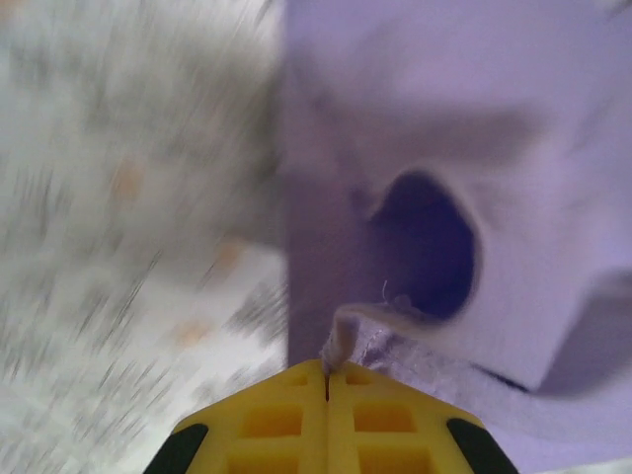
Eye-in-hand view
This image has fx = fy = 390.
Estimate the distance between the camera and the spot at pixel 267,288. Around 20.4 cm.
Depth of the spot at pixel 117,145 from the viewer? Maybe 18.2 cm.
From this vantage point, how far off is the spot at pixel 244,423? Roughly 6.8 cm.
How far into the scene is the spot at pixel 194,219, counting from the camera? Somewhere near 19.3 cm.
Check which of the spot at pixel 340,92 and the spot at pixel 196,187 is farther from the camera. Farther: the spot at pixel 340,92
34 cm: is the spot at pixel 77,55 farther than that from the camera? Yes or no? No.
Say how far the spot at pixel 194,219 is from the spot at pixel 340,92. About 11.8 cm.
